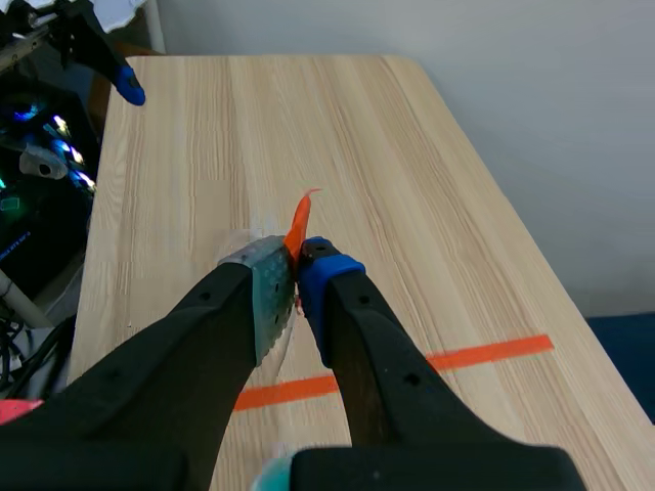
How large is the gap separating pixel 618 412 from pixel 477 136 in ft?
2.100

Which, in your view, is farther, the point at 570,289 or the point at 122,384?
the point at 570,289

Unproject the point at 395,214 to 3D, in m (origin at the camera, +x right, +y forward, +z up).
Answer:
(0.088, 0.574, 0.041)

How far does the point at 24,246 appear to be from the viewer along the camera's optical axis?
111.4 centimetres

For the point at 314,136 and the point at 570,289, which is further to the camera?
the point at 570,289

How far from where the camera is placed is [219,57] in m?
0.773

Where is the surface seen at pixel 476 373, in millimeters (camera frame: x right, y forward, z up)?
(160, 448, -147)

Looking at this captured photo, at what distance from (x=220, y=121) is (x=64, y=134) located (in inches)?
30.48

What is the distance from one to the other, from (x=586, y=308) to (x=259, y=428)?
1.136 m

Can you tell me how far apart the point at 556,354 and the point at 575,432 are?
8.7 cm

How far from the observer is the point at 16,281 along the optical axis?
3.636 ft

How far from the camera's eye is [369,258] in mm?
525

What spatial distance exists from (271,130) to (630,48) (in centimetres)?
63.5

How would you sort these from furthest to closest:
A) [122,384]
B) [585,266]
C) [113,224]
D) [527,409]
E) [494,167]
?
[585,266]
[494,167]
[113,224]
[527,409]
[122,384]

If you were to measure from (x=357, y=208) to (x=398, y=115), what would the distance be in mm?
243

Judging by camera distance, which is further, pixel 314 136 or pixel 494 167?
pixel 494 167

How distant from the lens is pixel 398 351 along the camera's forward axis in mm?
72

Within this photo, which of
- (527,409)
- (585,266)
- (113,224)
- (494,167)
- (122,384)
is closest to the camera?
(122,384)

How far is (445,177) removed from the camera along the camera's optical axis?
2.073 ft

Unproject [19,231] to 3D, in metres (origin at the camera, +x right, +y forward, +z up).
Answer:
(-0.866, 1.090, 0.032)

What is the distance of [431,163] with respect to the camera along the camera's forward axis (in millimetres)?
648

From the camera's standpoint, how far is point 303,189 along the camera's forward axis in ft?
1.917

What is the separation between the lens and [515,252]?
55.8cm
